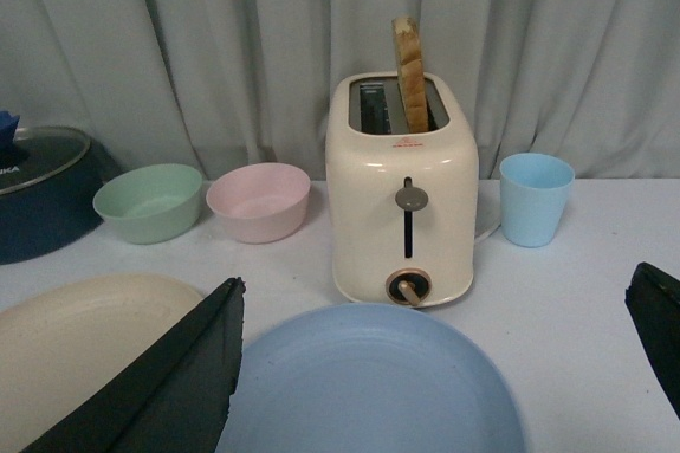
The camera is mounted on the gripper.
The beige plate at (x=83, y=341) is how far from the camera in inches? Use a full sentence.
Seen from the camera, the beige plate at (x=83, y=341) lies at a depth of 15.8 in.

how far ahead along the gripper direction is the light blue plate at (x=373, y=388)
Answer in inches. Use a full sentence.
The light blue plate at (x=373, y=388) lies ahead of the gripper tips, along the gripper axis, by 6.0 in.

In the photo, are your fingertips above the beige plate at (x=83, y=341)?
Yes.

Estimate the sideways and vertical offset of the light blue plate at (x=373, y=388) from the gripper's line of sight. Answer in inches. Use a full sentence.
To line the gripper up with the light blue plate at (x=373, y=388), it should move 0.5 in to the left and 9.9 in down.

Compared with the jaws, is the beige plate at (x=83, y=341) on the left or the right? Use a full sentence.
For alignment with the beige plate at (x=83, y=341), the direction of travel is left.

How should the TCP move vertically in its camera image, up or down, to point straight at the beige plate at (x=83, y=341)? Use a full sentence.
To line up on the beige plate at (x=83, y=341), the camera view shows the gripper should go down.

